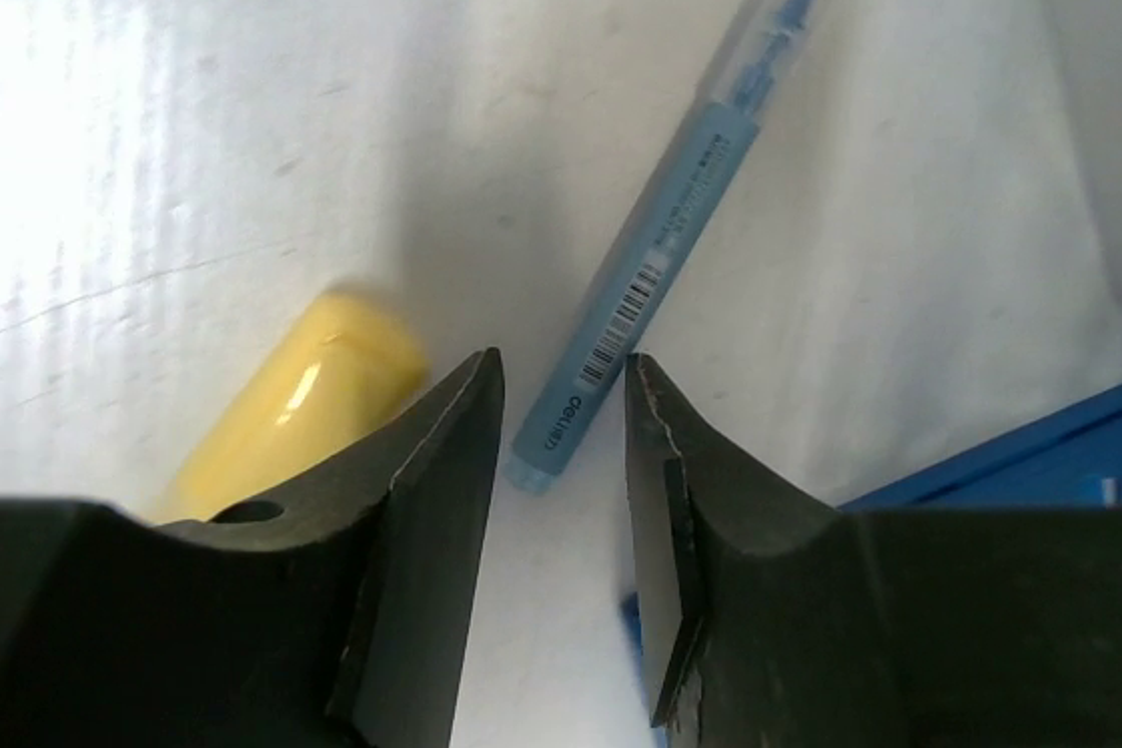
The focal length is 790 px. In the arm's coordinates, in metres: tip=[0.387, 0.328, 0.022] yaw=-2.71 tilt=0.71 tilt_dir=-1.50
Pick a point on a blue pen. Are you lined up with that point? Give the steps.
Blue pen: pixel (688, 181)
Going straight down, the gripper lands at: (556, 365)
Gap right in the image: about 0.025 m
Gap up in the image: about 0.035 m
Image right, in the arm's axes = (cos(yaw), sin(yaw)) = (cos(-2.71), sin(-2.71)) = (-0.908, -0.418)
Image up, in the arm's axes = (-sin(yaw), cos(yaw)) = (0.418, -0.908)
Move = gap right * image right + gap up * image up = 0.025 * (-0.908, -0.418) + 0.035 * (0.418, -0.908) = (-0.008, -0.042) m
New position = tip + move = (0.387, 0.328) + (-0.008, -0.042) = (0.379, 0.286) m
Length of the move = sqrt((-0.008)^2 + (-0.042)^2) = 0.043 m
Lined up (within 0.02 m)? 0.043 >= 0.02, so no
